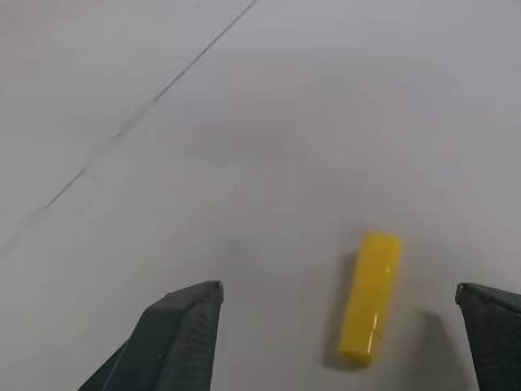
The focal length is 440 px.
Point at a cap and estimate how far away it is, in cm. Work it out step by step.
Position in the image: (370, 297)
Opposite edges: (352, 365), (384, 233)
Size in the image = √((384 - 352)² + (365 - 233)²) = 136 px
Real size ≈ 3.6 cm
Depth = focal length · real size / size in the image = 440 · 3.6 / 136 = 11.6 cm
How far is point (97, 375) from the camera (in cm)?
6.4
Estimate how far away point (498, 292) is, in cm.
9.3
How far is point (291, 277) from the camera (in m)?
0.13
